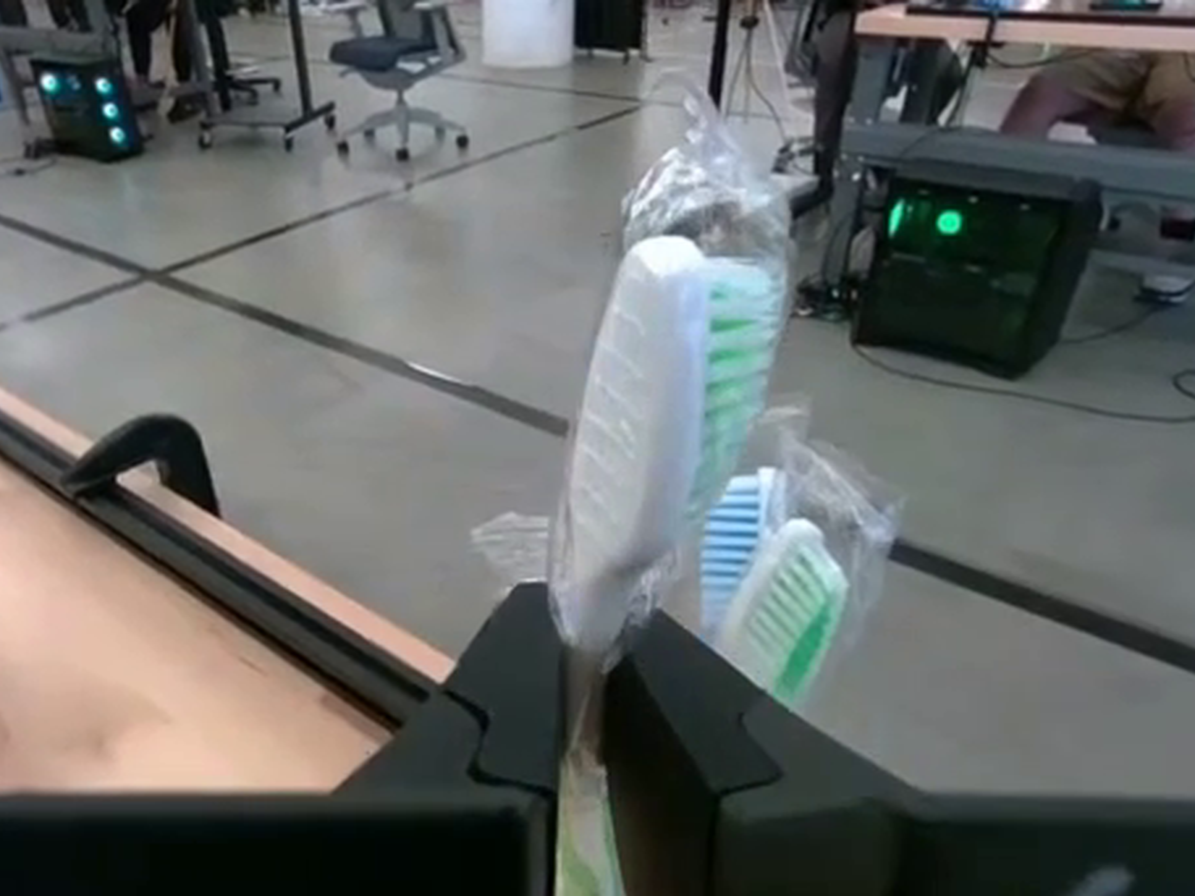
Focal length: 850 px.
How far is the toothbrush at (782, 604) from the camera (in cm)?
13.8
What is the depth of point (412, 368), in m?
2.42
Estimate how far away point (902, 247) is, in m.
2.37
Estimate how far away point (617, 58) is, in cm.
578.6
